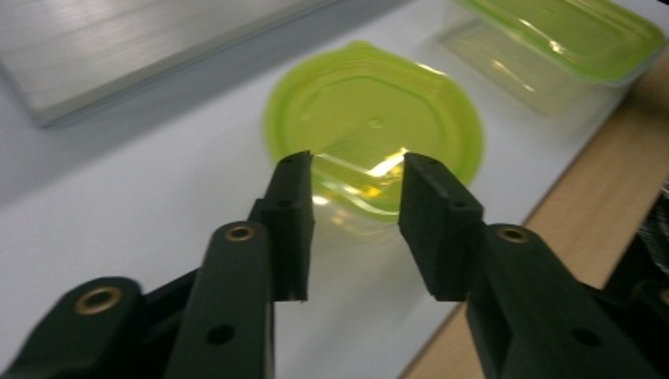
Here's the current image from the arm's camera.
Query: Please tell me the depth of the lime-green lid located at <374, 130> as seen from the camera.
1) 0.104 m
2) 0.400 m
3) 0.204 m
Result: 3
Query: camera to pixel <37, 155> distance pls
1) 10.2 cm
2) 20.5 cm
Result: 2
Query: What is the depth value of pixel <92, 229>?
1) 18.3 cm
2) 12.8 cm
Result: 1
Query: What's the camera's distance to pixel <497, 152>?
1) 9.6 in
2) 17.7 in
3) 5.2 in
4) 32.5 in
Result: 1
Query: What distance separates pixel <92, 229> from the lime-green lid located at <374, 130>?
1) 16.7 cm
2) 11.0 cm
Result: 1
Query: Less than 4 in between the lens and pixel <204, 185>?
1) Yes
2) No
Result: 2
